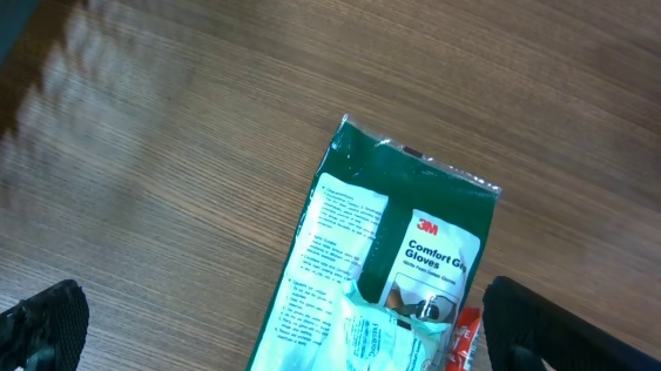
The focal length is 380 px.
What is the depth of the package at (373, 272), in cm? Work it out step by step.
Actual span: about 12.6 cm
Endpoints: (293, 244), (461, 304)
Apparent span = sqrt((461 - 293)^2 + (304 - 244)^2) = 178 px
Depth = focal length * actual span / apparent span = 380 * 12.6 / 178 = 26.9 cm
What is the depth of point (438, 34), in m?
0.32
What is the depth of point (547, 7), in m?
0.33
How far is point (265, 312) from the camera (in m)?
0.27
